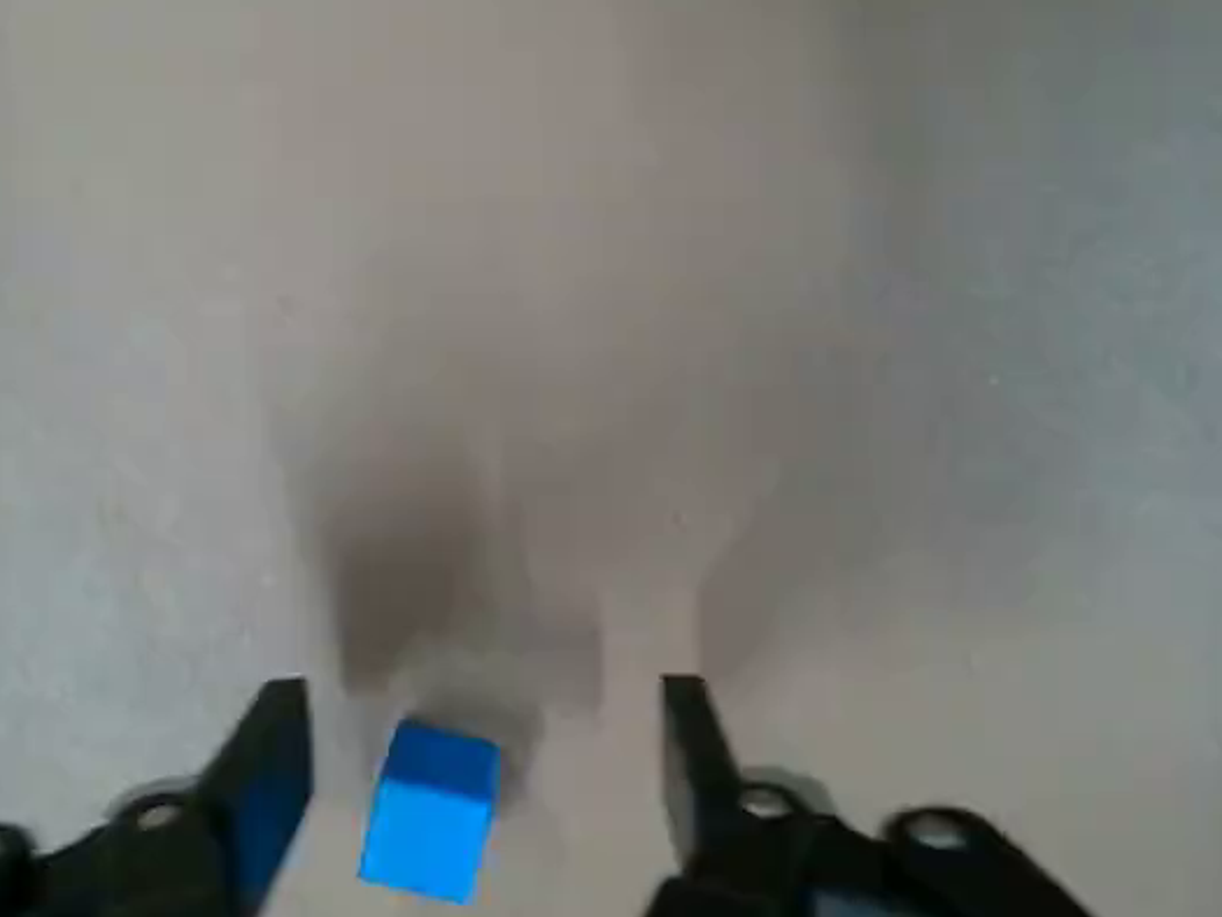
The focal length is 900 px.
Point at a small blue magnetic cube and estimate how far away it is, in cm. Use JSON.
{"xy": [436, 785], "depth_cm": 15.1}
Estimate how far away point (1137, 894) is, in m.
0.176
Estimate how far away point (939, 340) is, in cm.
16.3
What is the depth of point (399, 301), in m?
0.159
